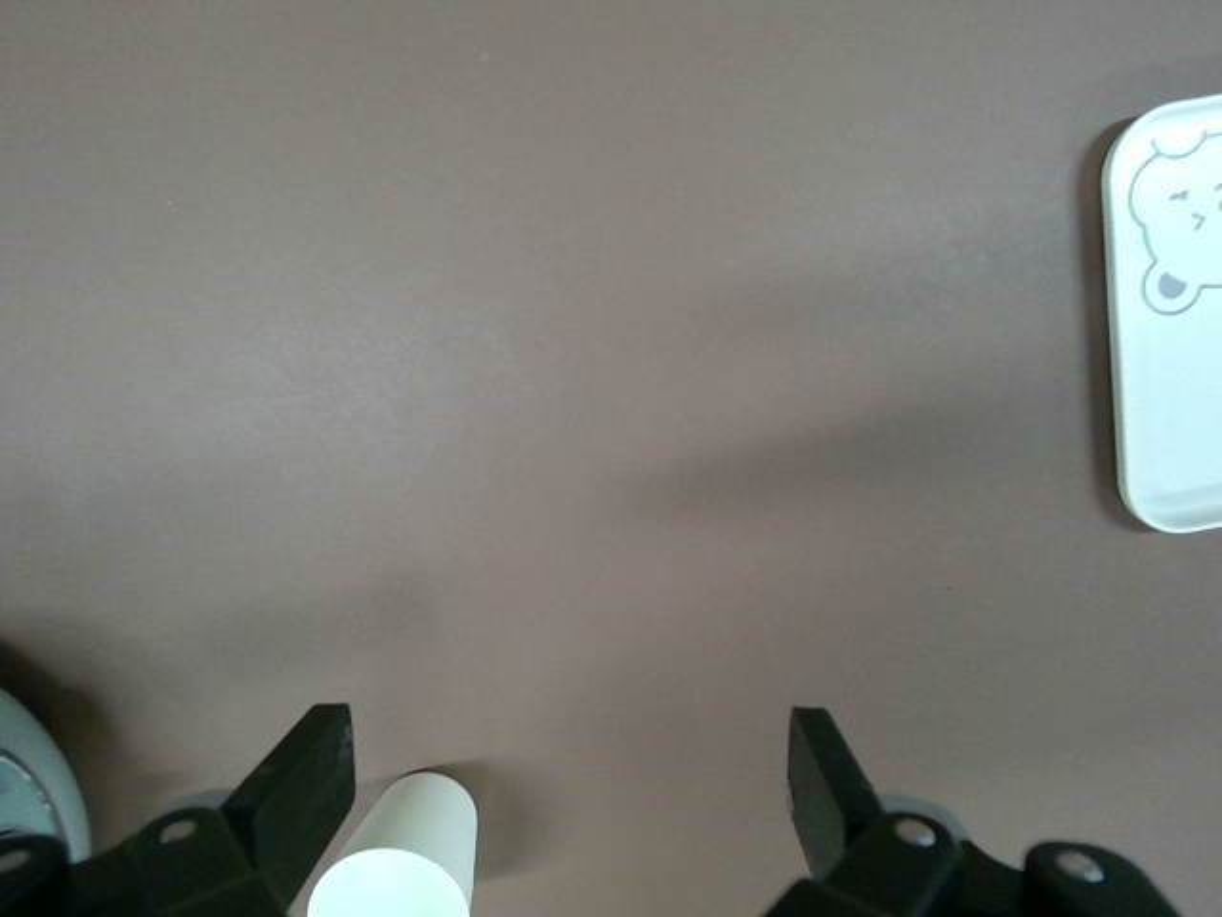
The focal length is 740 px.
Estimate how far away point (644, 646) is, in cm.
41.7
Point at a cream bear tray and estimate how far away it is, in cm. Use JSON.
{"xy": [1165, 163], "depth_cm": 37.6}
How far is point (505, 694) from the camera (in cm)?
42.0
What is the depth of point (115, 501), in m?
0.40
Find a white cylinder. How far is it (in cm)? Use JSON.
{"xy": [405, 864], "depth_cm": 34.4}
